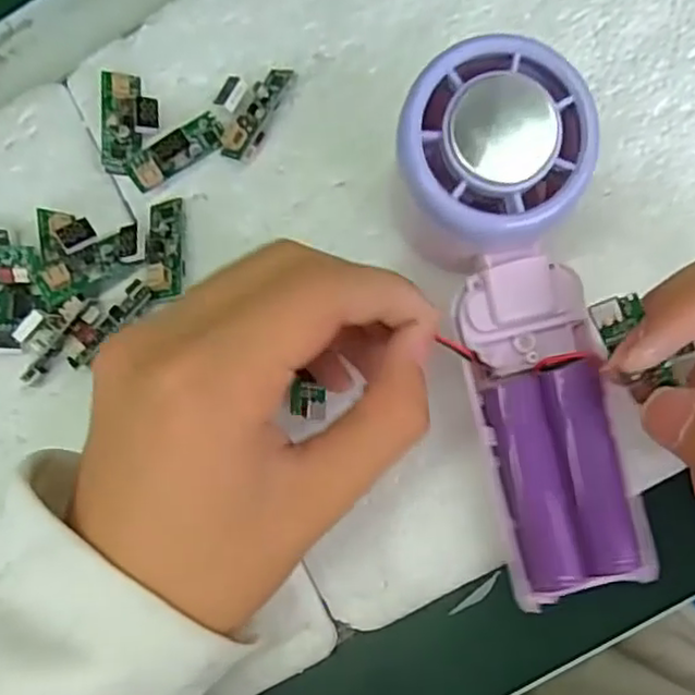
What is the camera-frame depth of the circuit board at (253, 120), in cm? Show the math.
Edge pixels: (276, 69), (231, 158)
Actual span parallel to the image plane ~ 3.7 cm
Span in pixels = sqrt((276 - 231)**2 + (158 - 69)**2) = 100 px
Focal length ~ 720 px
Distance from the camera = focal length * actual span / span in pixels = 720 * 3.7 / 100 = 26.6 cm
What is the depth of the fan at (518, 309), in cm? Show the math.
Edge pixels: (468, 38), (613, 584)
Actual span parallel to the image plane ~ 17.5 cm
Span in pixels = sqrt((613 - 468)**2 + (584 - 38)**2) = 565 px
Distance from the camera = focal length * actual span / span in pixels = 720 * 17.5 / 565 = 22.3 cm
